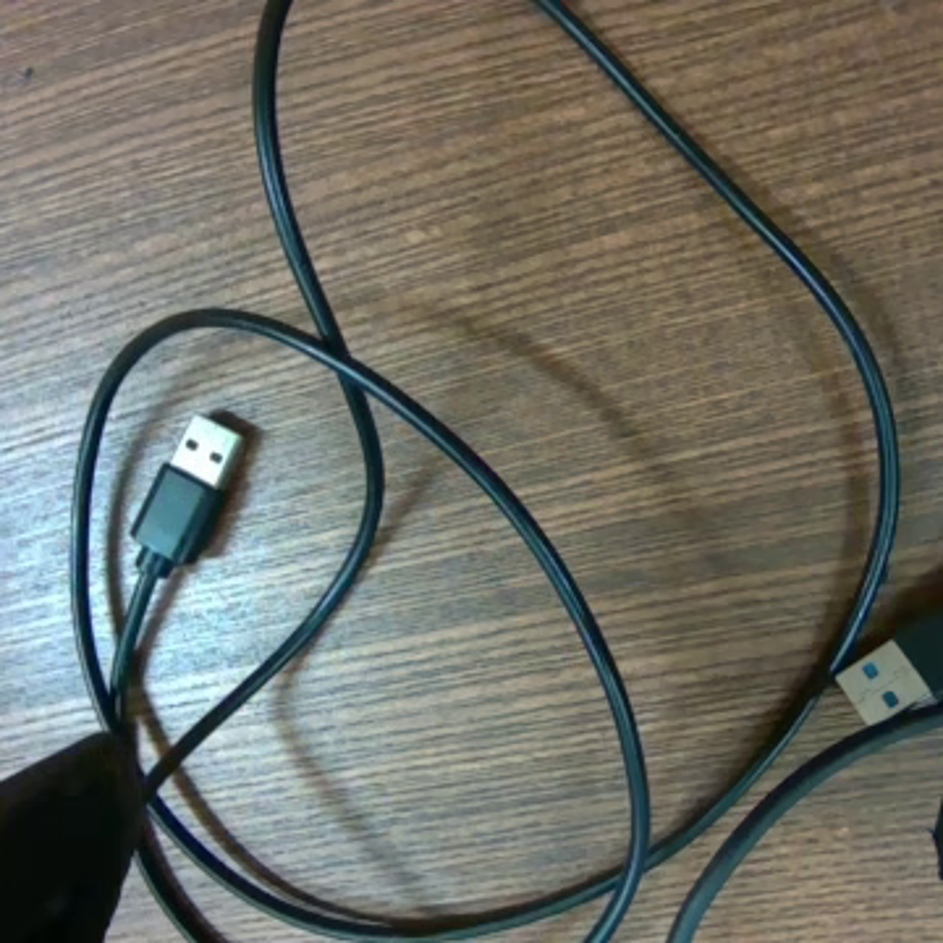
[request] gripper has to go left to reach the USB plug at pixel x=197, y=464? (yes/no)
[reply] yes
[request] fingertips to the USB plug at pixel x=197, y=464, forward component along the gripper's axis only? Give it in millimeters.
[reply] The USB plug at pixel x=197, y=464: 91 millimeters.
